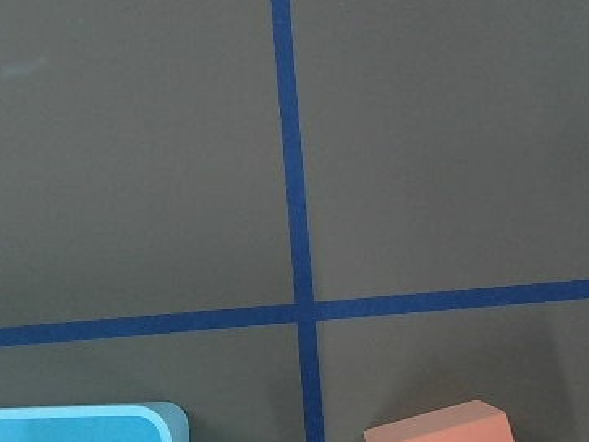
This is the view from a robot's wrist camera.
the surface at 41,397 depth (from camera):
41.7 cm.
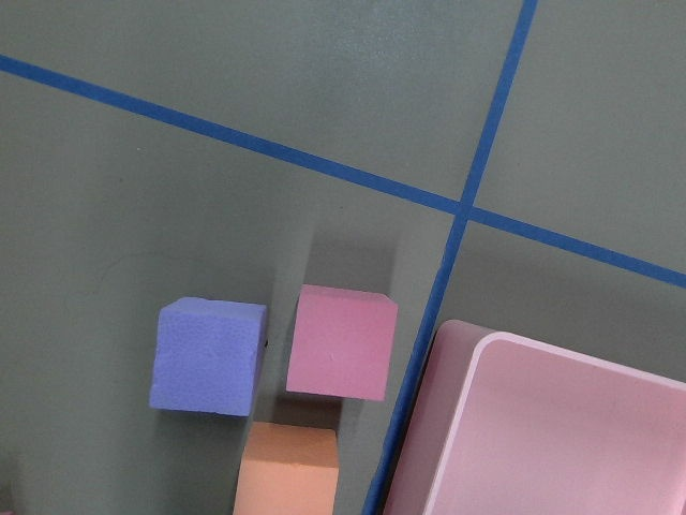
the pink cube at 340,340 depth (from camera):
29.6 cm.
